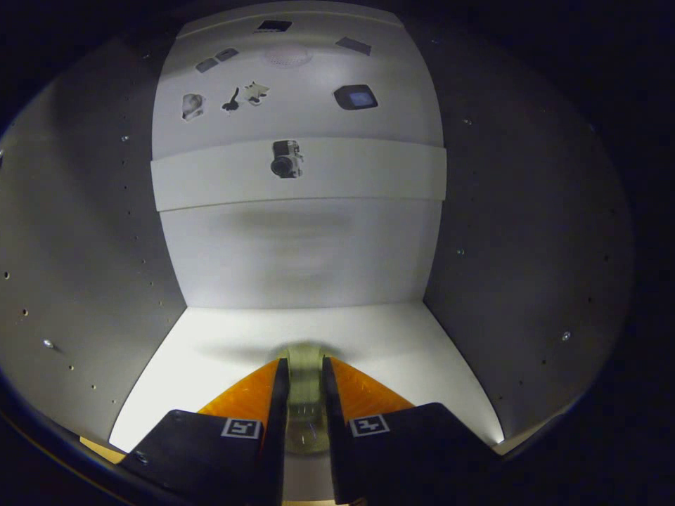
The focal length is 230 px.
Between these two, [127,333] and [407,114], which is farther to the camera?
[407,114]

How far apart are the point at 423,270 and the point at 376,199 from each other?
13.2 cm

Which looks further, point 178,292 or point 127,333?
point 178,292

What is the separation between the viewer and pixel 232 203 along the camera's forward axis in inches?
9.20

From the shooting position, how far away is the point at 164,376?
156 mm

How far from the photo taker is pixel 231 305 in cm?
29.2

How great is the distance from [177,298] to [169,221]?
0.126 metres

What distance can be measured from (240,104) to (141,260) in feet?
0.760

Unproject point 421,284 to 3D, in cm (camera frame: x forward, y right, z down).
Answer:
(31.6, 12.3, 5.1)

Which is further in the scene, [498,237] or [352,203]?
[352,203]

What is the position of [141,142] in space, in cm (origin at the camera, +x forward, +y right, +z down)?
(16.4, -22.0, -15.7)

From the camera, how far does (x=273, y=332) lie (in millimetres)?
256

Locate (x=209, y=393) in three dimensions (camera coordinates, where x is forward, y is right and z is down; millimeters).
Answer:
(154, -116, 154)

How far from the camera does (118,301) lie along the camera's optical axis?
142 millimetres

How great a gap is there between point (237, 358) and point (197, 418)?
0.178 metres

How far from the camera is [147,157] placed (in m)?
0.182

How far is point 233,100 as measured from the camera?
18.2 centimetres

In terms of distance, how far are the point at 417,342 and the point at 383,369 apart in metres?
0.062

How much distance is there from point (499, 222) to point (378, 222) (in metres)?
0.138

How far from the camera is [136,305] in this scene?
0.169 m

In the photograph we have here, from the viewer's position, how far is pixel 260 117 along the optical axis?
19.7cm
